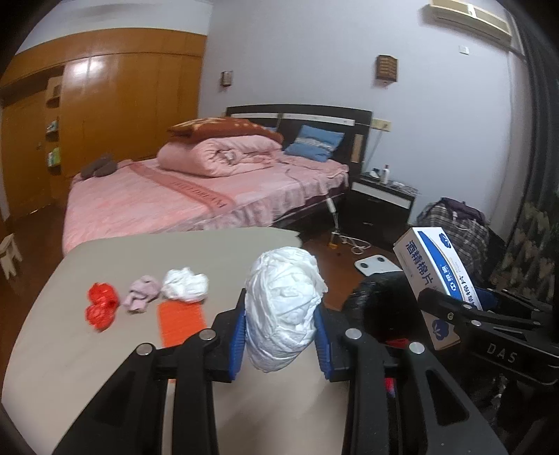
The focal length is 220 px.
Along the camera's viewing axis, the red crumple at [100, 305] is 21.8 centimetres out.
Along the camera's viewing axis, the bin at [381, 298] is 33.2 centimetres out.
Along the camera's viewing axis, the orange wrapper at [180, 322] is 25.6 centimetres out.
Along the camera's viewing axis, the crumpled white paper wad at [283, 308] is 9.0 centimetres out.
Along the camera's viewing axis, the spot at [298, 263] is 10.3 centimetres out.
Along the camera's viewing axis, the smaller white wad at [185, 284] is 28.7 centimetres out.
